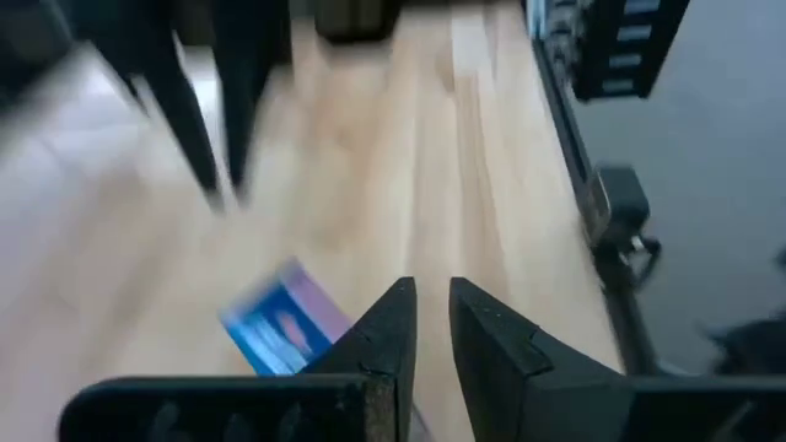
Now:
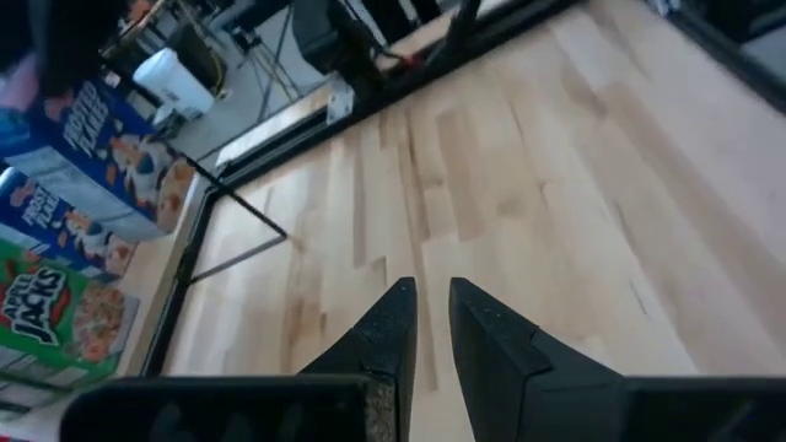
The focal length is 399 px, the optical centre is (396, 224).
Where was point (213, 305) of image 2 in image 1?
[25, 141]
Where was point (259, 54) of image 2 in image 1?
out of view
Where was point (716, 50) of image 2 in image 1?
[546, 78]
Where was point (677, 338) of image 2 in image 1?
[404, 263]
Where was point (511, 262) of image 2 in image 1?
[319, 179]
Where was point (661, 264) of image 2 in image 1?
[424, 211]
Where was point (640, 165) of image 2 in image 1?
[452, 138]
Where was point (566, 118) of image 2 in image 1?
[423, 87]
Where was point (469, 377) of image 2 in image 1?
on the gripper
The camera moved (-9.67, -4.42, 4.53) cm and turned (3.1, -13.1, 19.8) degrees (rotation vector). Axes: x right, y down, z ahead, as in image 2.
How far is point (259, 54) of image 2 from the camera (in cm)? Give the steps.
In image 1: out of view, so can't triangulate
Depth by eye ≈ 113.0 cm
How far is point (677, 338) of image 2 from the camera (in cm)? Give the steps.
In image 1: (404, 263)
Lens distortion: small
With the camera's turn undone = (404, 263) rotated by (-3.1, 13.1, -19.8) degrees = (513, 265)
Parallax in x = 513 - 677 = -164 px
Pixels from centre = 513 - 396 = 117 px
Depth = (focal length * move right - pixels from centre * move ahead) / parallax = (399 * (-9.67) - 117 * 4.53) / (-164) = (-3858.33 - 530.01) / (-164) = -4388.34 / (-164) = 26.8 cm
